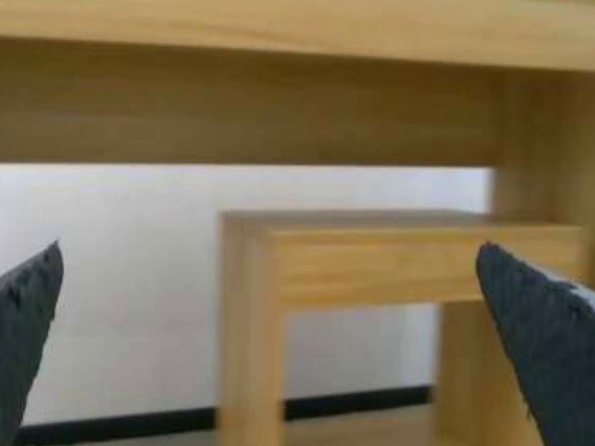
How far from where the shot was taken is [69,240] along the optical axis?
1.193 meters

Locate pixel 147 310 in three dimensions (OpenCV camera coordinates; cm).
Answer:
(-38.6, 16.8, 125.3)

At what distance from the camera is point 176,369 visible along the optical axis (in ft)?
4.200

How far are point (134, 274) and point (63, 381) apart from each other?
276 mm

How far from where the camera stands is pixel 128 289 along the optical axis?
4.063 ft

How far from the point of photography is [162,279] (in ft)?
4.129

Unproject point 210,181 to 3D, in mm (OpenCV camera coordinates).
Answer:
(-225, -77, 1274)

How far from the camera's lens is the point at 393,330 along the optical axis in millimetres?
1468

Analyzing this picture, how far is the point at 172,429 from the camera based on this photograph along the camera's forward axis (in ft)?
4.213

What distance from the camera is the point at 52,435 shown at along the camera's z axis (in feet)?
3.946

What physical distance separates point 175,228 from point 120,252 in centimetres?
14.4

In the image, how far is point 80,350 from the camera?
1.216 m

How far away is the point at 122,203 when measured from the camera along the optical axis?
1.223 meters

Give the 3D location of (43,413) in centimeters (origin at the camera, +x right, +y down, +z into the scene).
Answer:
(-64.9, 36.4, 120.2)
